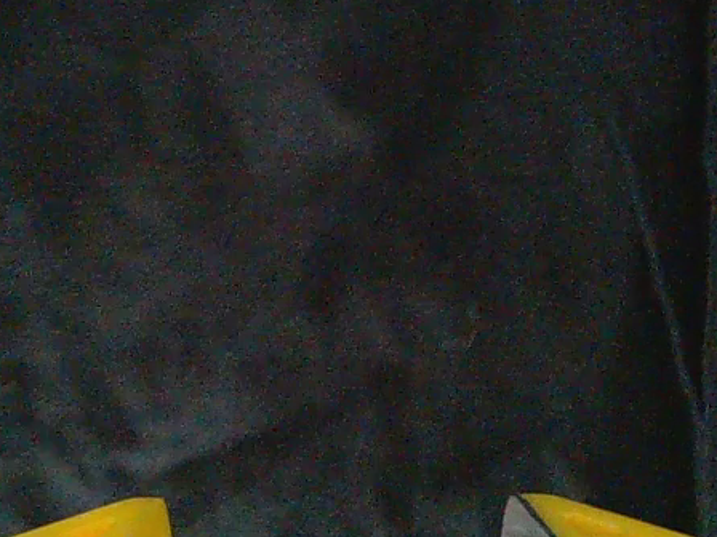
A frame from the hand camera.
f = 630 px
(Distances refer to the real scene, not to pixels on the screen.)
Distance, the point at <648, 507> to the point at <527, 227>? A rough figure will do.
0.06 m
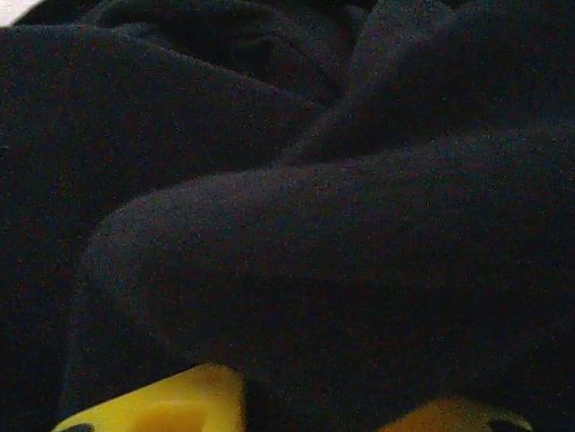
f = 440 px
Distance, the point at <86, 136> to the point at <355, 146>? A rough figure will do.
0.09 m
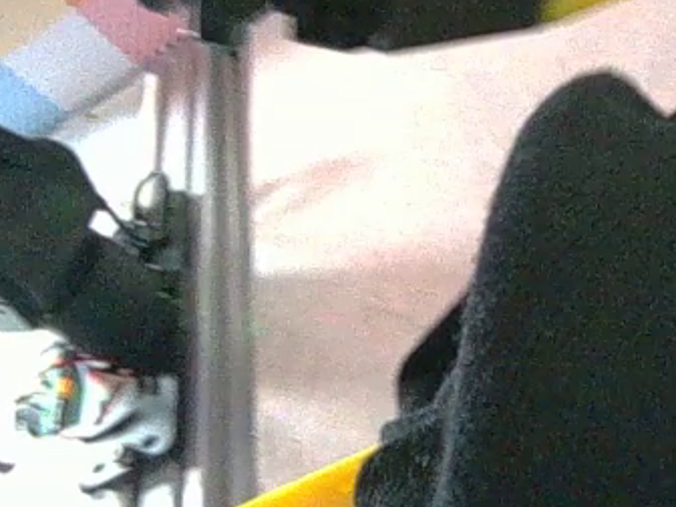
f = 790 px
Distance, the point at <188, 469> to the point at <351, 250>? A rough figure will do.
0.14 m
